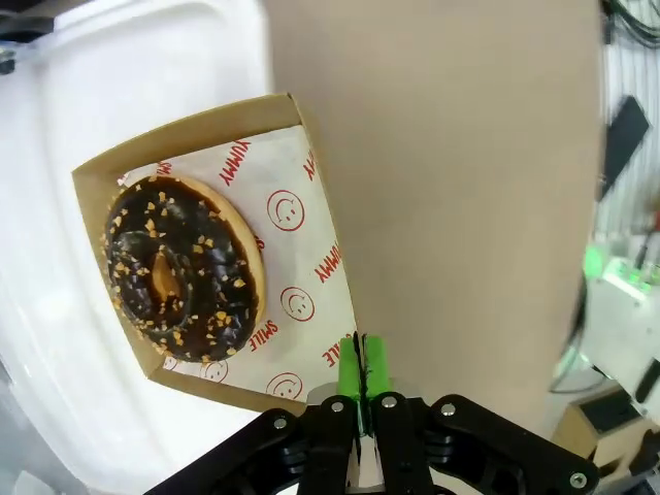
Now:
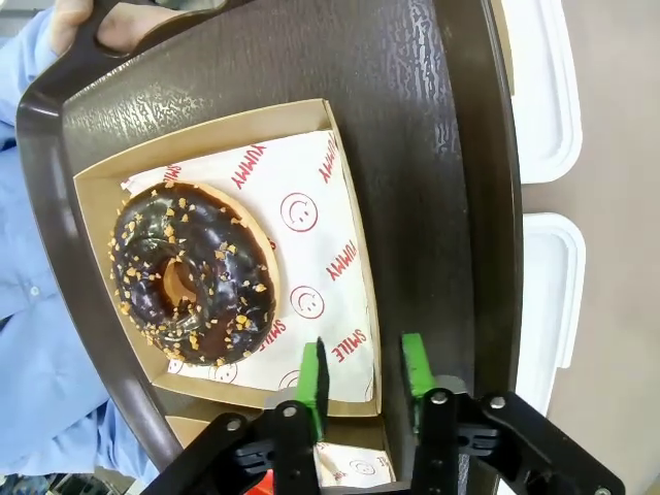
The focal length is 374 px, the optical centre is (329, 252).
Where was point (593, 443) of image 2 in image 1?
hidden
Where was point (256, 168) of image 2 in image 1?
moved
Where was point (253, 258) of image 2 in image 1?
moved
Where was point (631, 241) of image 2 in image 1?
[376, 26]
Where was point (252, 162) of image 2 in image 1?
moved
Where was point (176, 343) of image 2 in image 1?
moved
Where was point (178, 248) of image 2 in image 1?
moved
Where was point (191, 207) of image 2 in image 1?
moved
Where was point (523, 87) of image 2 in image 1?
out of view
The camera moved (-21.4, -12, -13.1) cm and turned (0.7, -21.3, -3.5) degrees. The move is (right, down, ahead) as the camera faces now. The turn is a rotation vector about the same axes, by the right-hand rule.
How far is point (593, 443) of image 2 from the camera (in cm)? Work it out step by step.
In image 1: hidden, so can't triangulate
Depth by eye ~ 40.7 cm
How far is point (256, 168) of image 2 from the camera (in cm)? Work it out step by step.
In image 1: it moved, so can't triangulate
Depth by eye ~ 14.1 cm
